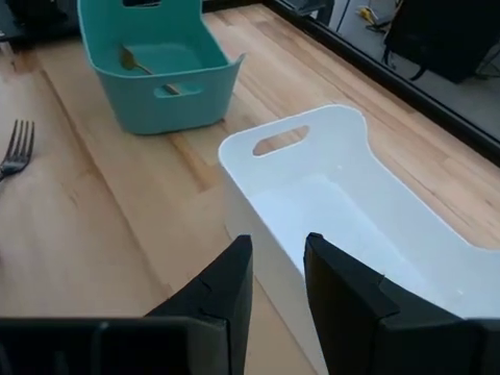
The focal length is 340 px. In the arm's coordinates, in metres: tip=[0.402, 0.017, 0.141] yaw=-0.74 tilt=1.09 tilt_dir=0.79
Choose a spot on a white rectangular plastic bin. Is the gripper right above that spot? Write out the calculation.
White rectangular plastic bin: pixel (389, 240)
Spot straight below the gripper: (246, 370)
Offset right in the picture ~ 0.126 m
Offset up in the picture ~ 0.107 m
Picture right, in the arm's axes = (cos(yaw), sin(yaw)) = (cos(-0.74), sin(-0.74)) = (0.738, -0.674)
Picture up, in the arm's axes = (-sin(yaw), cos(yaw)) = (0.674, 0.738)
Move = offset right * picture right + offset up * picture up = 0.126 * (0.738, -0.674) + 0.107 * (0.674, 0.738) = (0.165, -0.006) m
New position = tip + move = (0.402, 0.017) + (0.165, -0.006) = (0.567, 0.011) m
Length of the move = sqrt(0.165**2 + (-0.006)**2) = 0.165 m
Lined up (within 0.02 m)? 0.165 >= 0.02, so no
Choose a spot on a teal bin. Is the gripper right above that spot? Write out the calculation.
Teal bin: pixel (158, 63)
Spot straight below the gripper: (246, 370)
Offset right in the picture ~ -0.120 m
Offset up in the picture ~ 0.361 m
Picture right, in the arm's axes = (cos(yaw), sin(yaw)) = (cos(-0.74), sin(-0.74)) = (0.738, -0.674)
Picture up, in the arm's axes = (-sin(yaw), cos(yaw)) = (0.674, 0.738)
Move = offset right * picture right + offset up * picture up = -0.120 * (0.738, -0.674) + 0.361 * (0.674, 0.738) = (0.155, 0.347) m
New position = tip + move = (0.402, 0.017) + (0.155, 0.347) = (0.557, 0.364) m
Length of the move = sqrt(0.155**2 + 0.347**2) = 0.380 m
Lined up (within 0.02 m)? 0.380 >= 0.02, so no
